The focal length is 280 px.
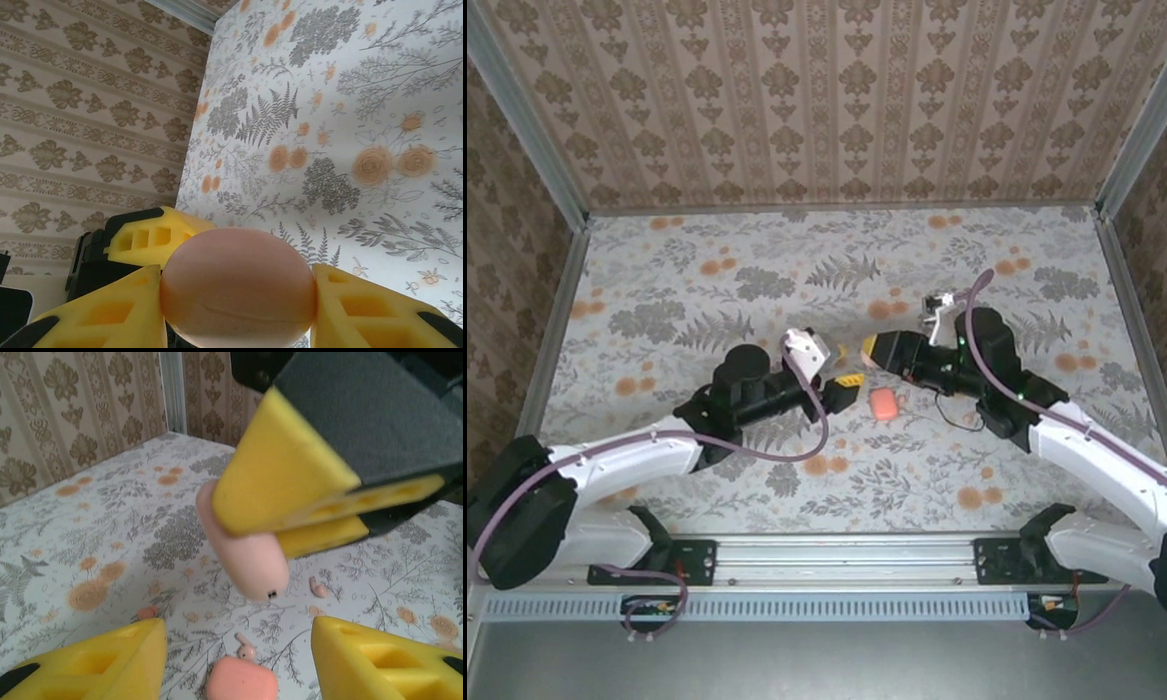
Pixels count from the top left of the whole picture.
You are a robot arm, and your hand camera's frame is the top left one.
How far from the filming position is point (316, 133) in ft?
1.175

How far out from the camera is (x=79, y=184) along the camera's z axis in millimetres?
657

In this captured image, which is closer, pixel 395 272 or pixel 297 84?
pixel 395 272

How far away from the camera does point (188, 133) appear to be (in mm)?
795

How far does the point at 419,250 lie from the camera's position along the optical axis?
23.2cm

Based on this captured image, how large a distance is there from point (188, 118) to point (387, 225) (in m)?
0.634

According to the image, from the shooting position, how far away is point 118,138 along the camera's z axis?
699 millimetres

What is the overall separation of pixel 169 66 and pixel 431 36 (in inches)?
25.01

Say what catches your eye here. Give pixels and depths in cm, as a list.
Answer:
- charging case (237, 279): 7.4 cm

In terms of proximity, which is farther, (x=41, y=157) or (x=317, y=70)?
(x=41, y=157)

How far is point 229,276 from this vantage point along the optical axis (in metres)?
0.074

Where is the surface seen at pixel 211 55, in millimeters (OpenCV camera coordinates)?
(-59, -305, 729)

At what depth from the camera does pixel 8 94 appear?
58.3 centimetres

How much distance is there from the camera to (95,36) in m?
0.666

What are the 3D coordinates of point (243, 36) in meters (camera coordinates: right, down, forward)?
(0.021, -0.289, 0.594)

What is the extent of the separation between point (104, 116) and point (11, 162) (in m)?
0.217

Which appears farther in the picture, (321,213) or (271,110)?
(271,110)
